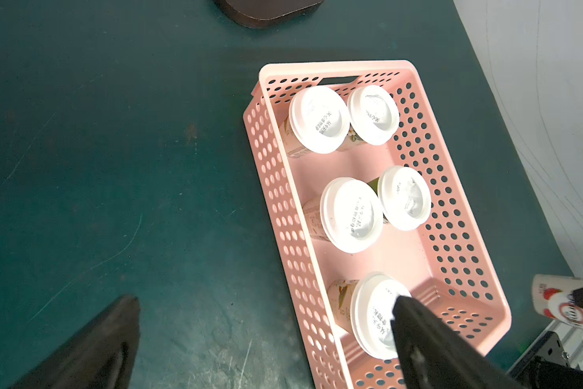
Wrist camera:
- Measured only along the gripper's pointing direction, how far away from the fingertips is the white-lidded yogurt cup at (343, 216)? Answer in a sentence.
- The approach depth from the fingertips to the white-lidded yogurt cup at (343, 216) is about 156 mm.
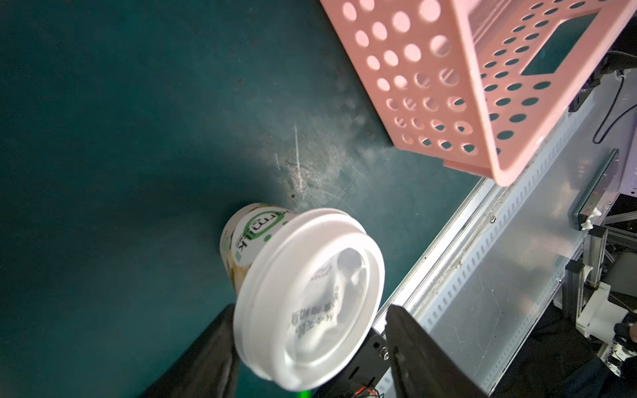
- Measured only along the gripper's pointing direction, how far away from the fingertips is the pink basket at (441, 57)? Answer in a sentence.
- The approach depth from the fingertips to the pink basket at (441, 57) is about 49 mm.
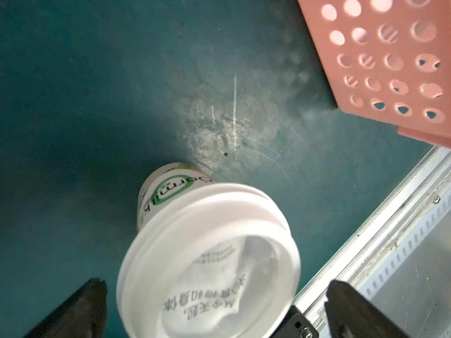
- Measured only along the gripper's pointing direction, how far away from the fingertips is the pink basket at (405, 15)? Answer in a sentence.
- The approach depth from the fingertips to the pink basket at (405, 15) is about 51 mm.
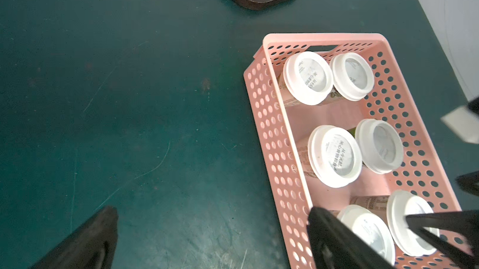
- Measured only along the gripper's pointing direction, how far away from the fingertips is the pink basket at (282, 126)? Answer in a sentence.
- The approach depth from the fingertips to the pink basket at (282, 126) is about 147 mm.
